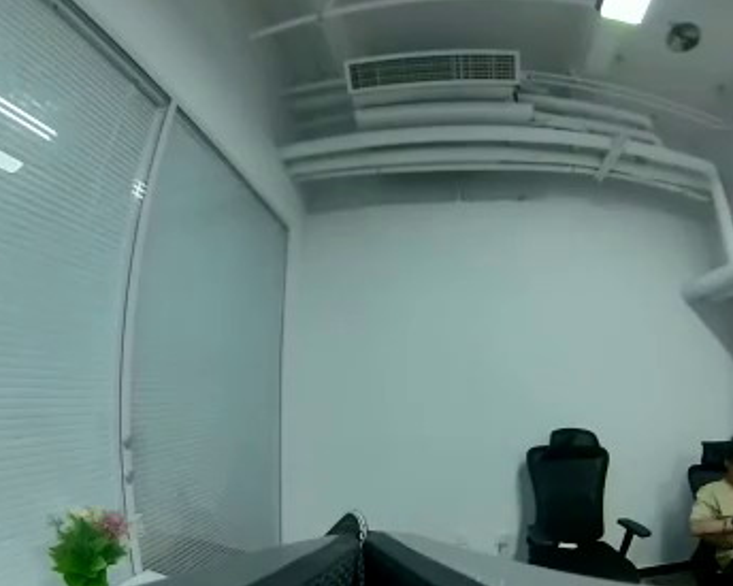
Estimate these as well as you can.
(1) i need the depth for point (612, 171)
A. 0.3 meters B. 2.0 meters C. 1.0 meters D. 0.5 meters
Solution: B
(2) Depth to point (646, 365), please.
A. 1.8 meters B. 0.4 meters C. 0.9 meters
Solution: A
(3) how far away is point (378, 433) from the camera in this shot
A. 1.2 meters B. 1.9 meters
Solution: B
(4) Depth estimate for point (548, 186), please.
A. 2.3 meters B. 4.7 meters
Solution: A
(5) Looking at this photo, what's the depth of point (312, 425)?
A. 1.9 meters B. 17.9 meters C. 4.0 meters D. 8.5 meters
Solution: A
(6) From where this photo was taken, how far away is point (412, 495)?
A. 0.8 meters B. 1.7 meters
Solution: B
